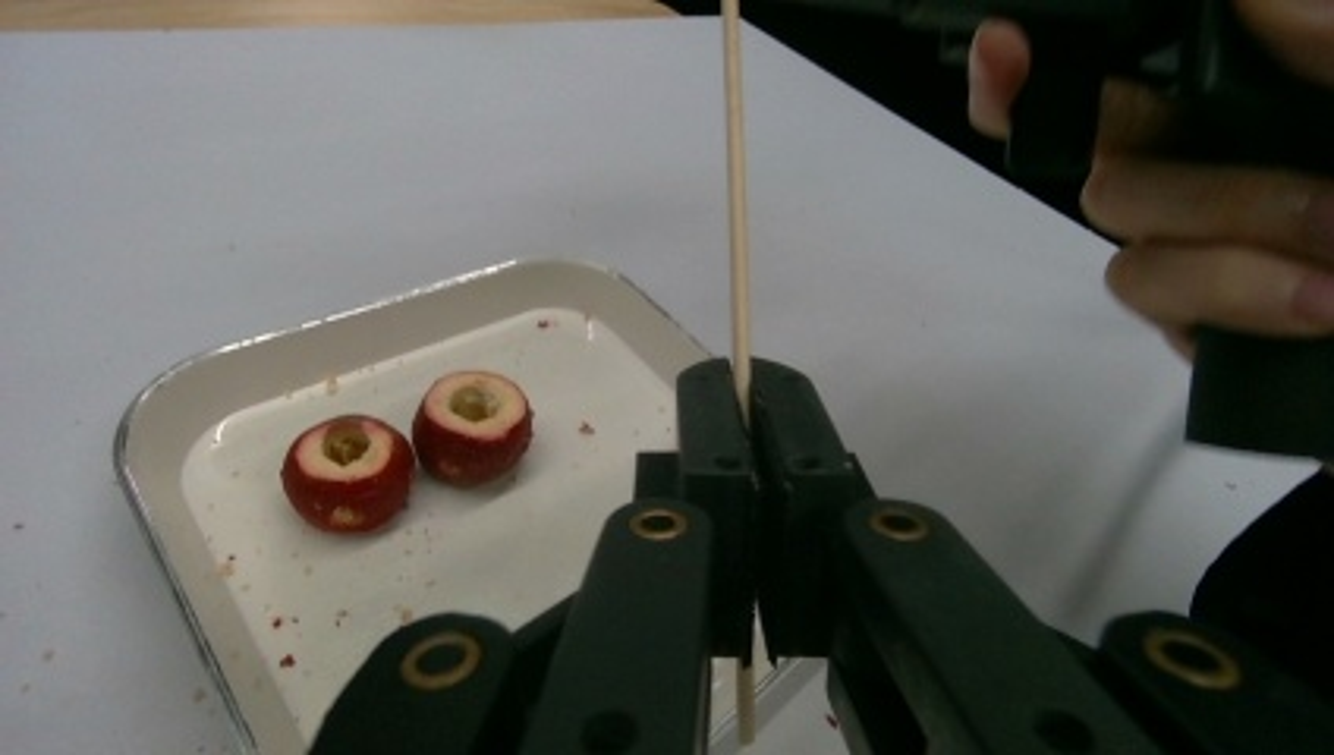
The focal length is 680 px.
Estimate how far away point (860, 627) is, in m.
0.068
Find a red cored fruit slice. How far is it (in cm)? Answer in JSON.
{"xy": [350, 464], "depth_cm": 16.1}
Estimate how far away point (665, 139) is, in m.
0.372
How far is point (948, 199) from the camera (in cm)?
40.7
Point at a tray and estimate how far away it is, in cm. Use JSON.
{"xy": [294, 592], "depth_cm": 15.4}
